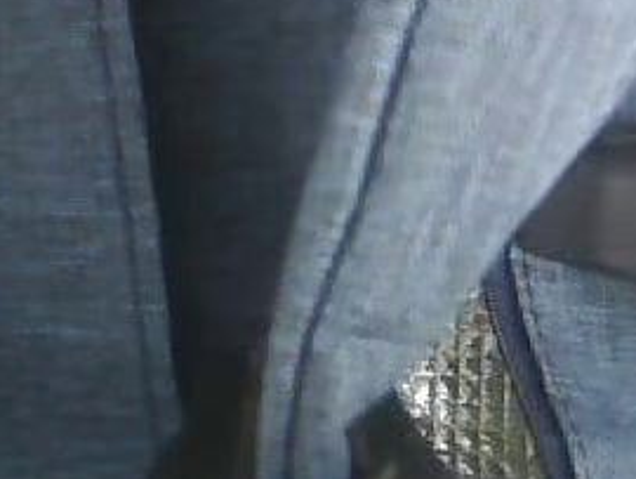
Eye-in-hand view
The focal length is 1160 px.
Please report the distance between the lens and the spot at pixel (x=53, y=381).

13.4 cm

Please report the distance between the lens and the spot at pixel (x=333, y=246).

9.7 cm

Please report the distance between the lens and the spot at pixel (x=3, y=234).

13.2 cm

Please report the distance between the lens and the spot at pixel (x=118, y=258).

13.2 cm

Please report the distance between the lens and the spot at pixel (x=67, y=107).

13.0 cm

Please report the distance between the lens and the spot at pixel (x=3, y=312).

13.3 cm

